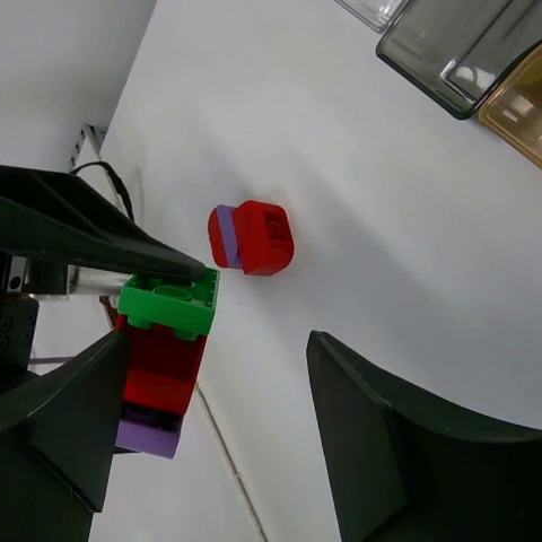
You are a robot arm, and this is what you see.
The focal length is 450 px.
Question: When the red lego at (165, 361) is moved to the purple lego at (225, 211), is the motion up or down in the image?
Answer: up

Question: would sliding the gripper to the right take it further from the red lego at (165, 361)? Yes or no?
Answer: yes

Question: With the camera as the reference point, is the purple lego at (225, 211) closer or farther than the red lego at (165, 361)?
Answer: farther

